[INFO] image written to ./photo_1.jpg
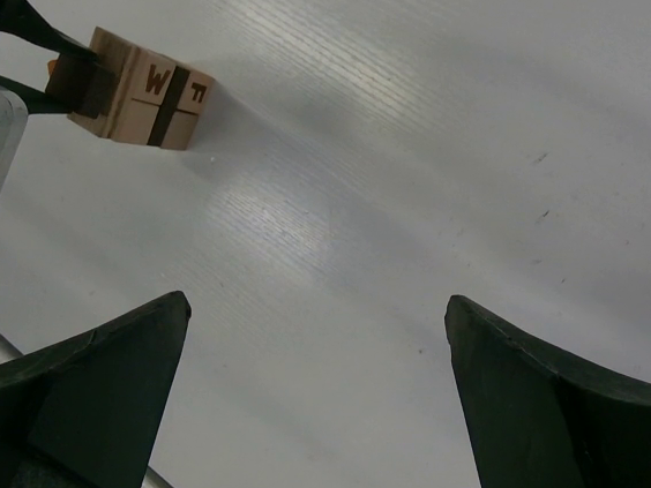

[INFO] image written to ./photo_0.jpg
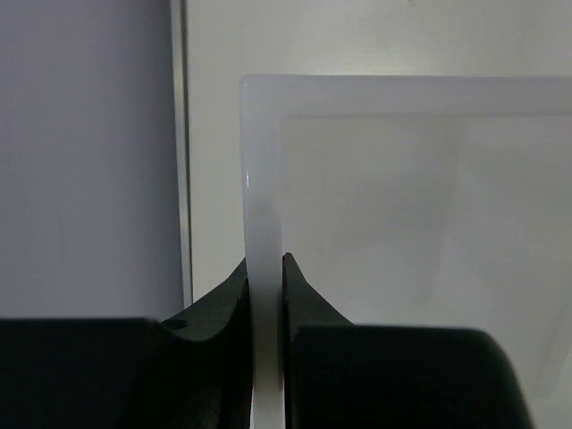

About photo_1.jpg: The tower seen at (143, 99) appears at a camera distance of 295mm.
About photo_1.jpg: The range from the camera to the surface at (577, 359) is 90mm.
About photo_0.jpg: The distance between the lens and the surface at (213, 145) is 318mm.
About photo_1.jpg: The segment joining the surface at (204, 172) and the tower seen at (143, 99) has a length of 78mm.
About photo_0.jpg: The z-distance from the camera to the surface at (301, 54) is 271mm.
